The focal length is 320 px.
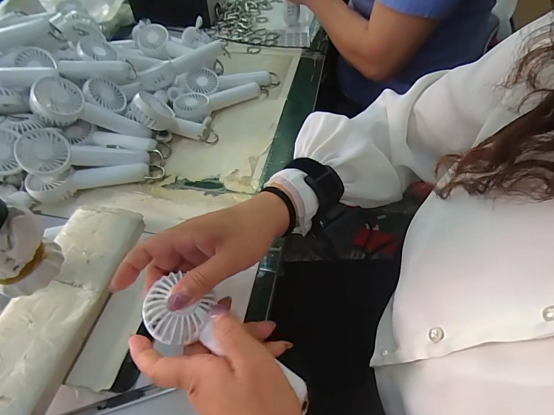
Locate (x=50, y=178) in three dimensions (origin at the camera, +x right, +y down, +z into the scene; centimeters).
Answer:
(-29.1, -3.8, 41.1)

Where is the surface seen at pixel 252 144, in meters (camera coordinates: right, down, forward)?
(-0.038, -0.096, 0.488)

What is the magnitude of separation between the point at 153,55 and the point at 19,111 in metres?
0.234

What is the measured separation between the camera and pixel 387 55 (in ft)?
1.790

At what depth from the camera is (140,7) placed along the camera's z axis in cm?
71.3

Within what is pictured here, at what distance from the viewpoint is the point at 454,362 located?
7.68 inches

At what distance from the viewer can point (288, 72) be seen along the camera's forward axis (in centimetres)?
60.7

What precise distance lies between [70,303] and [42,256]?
71 millimetres

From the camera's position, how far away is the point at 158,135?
482 mm

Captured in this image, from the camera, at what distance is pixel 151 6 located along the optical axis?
71.1cm

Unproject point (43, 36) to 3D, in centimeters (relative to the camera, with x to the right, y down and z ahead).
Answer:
(-34.0, -25.0, 46.7)

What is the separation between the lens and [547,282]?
16.8 centimetres

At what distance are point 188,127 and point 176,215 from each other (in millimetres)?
154

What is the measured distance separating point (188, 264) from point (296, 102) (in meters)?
0.373

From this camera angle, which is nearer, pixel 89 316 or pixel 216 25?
pixel 89 316

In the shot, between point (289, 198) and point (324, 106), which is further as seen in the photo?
point (324, 106)

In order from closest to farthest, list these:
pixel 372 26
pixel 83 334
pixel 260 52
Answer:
pixel 83 334 → pixel 372 26 → pixel 260 52

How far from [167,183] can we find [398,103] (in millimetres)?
308

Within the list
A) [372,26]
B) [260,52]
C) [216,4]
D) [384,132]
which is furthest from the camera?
[216,4]

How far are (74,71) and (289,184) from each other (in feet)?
1.277

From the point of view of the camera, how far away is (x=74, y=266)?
0.310 meters

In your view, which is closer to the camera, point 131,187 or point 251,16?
point 131,187

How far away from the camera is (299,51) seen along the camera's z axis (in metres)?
0.649
